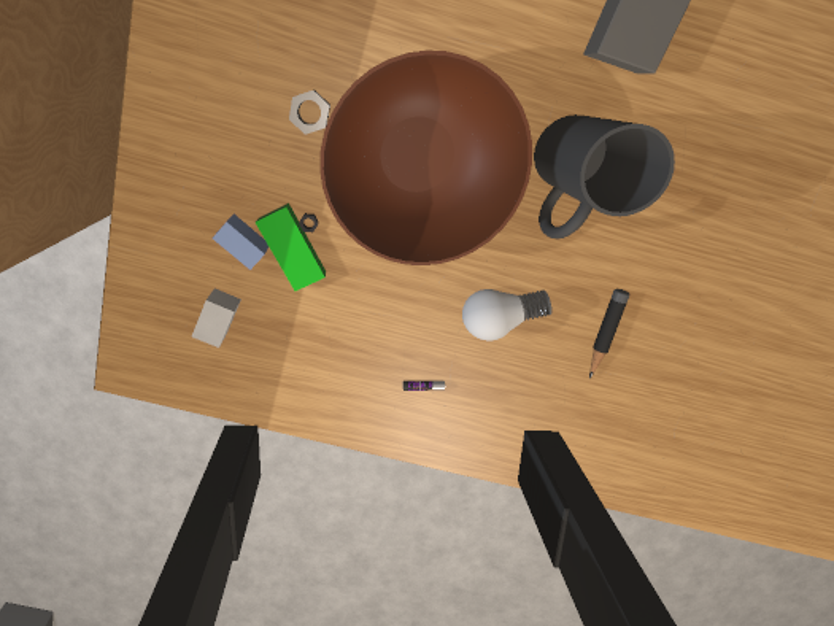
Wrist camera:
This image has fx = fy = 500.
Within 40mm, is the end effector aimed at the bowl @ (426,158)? no
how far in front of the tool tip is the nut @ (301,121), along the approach 325mm
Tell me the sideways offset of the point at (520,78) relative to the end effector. right: 127mm
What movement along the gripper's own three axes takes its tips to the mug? right: 206mm; up: 47mm; forward: 318mm
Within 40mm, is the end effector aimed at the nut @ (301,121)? no
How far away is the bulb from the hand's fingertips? 337mm
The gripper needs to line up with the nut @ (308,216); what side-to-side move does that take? left: 58mm
